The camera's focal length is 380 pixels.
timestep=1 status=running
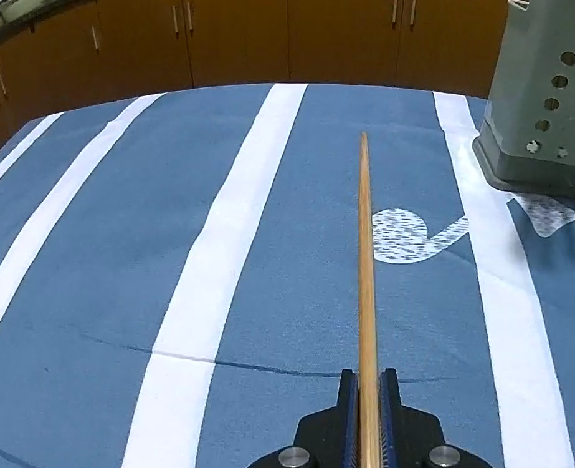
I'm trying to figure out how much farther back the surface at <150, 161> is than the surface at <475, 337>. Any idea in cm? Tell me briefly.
About 10.9 cm further away.
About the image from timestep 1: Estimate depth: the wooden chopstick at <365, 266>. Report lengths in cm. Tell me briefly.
Somewhere near 15.2 cm.
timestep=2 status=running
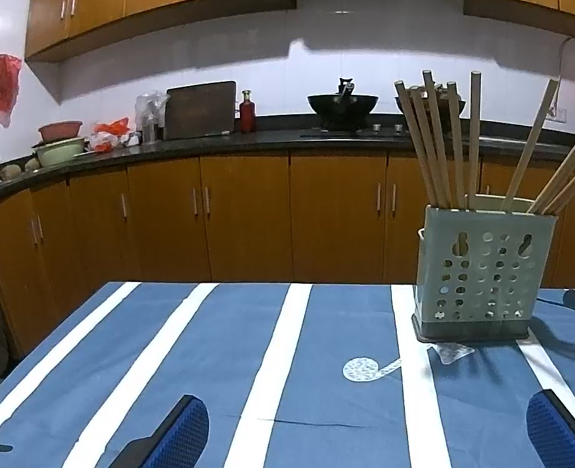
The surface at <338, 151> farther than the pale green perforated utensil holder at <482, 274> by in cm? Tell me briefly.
Depth difference is 112.3 cm.
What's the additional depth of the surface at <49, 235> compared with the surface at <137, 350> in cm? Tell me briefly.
Estimated 119.6 cm.
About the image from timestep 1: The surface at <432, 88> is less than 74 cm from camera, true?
No.
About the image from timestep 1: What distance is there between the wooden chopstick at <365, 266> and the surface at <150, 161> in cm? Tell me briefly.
Close to 16.4 cm.
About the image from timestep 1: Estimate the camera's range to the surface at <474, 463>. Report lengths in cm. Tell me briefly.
I'd estimate 6.2 cm.
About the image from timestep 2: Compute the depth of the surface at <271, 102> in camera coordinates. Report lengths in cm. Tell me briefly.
Roughly 199.4 cm from the viewpoint.
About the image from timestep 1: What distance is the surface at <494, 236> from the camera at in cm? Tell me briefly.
I'd estimate 17.2 cm.
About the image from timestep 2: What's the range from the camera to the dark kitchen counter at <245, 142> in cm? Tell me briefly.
I'd estimate 153.7 cm.
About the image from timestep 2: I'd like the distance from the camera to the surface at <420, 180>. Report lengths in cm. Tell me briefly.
Estimated at 142.9 cm.
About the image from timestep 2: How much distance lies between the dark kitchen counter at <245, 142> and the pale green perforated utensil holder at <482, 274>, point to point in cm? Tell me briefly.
My estimate is 132.1 cm.
